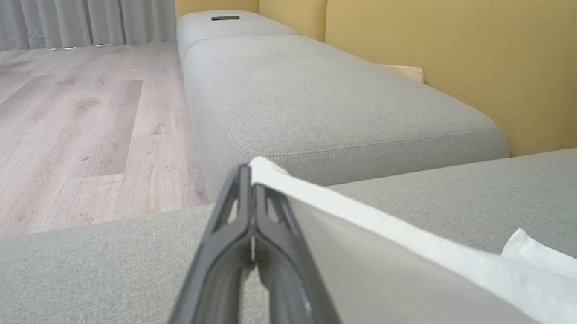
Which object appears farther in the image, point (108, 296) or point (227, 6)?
point (227, 6)

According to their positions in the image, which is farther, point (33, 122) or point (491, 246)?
point (33, 122)

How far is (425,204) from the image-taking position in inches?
15.80

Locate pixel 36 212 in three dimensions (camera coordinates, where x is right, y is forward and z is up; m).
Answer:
(-0.710, 0.955, -0.146)

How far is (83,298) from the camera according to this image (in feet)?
0.887

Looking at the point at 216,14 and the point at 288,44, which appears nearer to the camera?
the point at 288,44

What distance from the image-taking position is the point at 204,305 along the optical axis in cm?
6.2

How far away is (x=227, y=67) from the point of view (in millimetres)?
1007

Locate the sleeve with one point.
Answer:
(442, 278)

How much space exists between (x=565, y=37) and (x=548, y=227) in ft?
1.573

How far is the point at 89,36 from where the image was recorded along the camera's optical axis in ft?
10.532

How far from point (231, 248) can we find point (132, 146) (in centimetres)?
140.9

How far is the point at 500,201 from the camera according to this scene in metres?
0.405

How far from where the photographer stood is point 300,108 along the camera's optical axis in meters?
0.703

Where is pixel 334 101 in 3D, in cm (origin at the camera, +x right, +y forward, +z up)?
(9.2, 73.8, 12.3)

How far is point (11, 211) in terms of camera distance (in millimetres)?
954

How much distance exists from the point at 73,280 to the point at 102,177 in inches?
37.79

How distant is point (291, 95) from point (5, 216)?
2.845 feet
